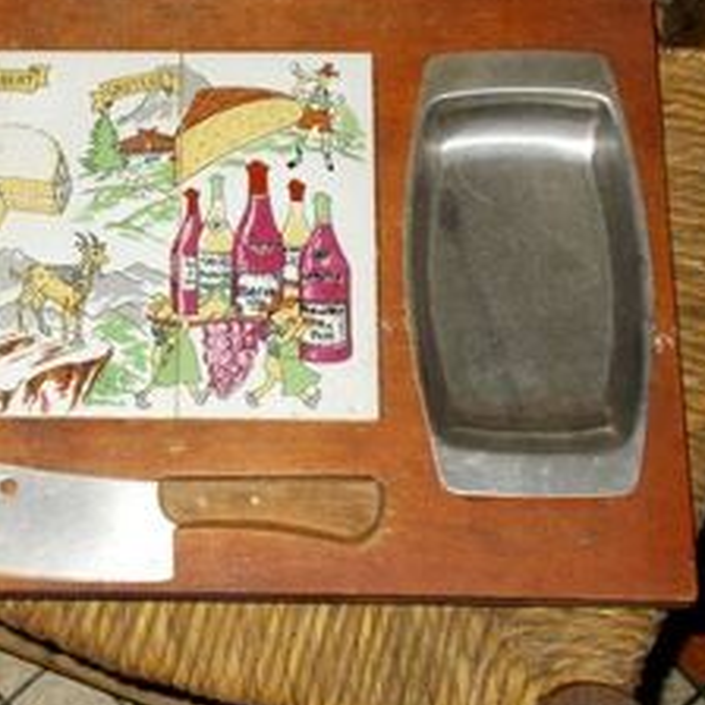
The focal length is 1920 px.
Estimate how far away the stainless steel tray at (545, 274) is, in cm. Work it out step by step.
Edges: (531, 52), (528, 499)
True size ≈ 19.3 cm
Size in the image = √((531 - 528)² + (499 - 52)²) = 447 px
Distance = focal length · true size / size in the image = 1920 · 19.3 / 447 = 82.9 cm
